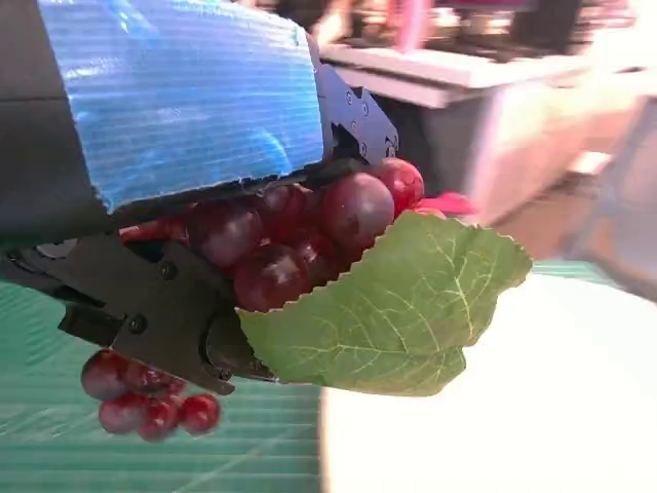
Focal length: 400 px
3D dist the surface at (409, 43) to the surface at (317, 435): 1608 mm
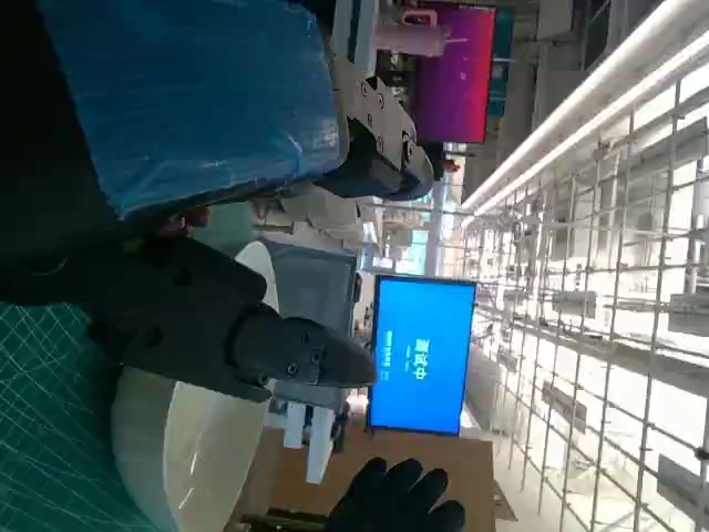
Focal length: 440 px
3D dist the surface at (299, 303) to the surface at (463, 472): 2022 mm
